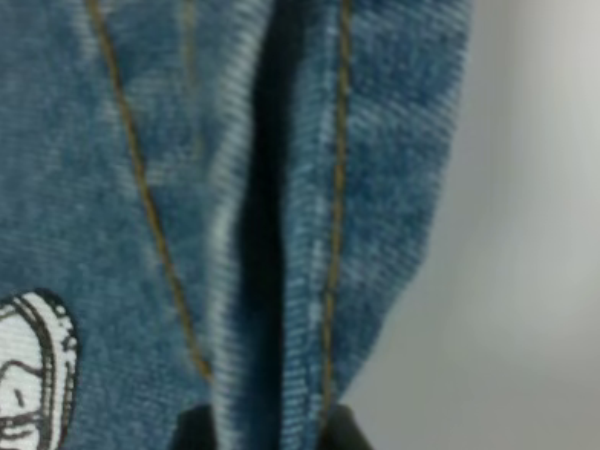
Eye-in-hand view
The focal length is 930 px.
Checking: how far is the spot at pixel <588, 121> from my camera right now? I need it in centimeters. A rough figure will do.
approximately 26 centimetres
What is the depth value of the spot at pixel <479, 388>? I need it in centimeters. A rough figure will do.
approximately 26 centimetres
How much distance lies between the spot at pixel <479, 388> and the spot at pixel <414, 421>, point to point? I need it in centimeters. A rough figure will do.
approximately 2 centimetres
Is the spot at pixel <585, 126> less than 20 centimetres out from the lens? Reply YES or NO.
NO
What's the camera depth reading for the spot at pixel <533, 342>? I need it in centimeters. A rough figure will do.
approximately 27 centimetres
